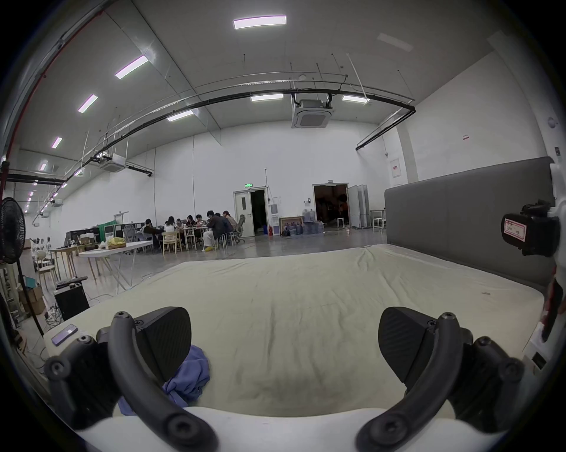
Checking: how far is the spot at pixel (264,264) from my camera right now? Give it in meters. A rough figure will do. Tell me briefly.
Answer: Measured from the camera, the spot at pixel (264,264) is 1.21 m away.
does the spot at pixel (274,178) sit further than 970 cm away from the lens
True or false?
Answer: False
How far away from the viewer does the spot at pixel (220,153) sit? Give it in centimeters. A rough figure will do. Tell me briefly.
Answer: In camera coordinates, the spot at pixel (220,153) has a depth of 693 cm.
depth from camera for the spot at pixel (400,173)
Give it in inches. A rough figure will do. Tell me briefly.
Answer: From the viewpoint of this photo, the spot at pixel (400,173) is 251 in away.
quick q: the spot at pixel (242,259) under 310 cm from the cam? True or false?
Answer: True
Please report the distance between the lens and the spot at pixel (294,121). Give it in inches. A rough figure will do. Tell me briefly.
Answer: The estimated depth of the spot at pixel (294,121) from the camera is 153 in.
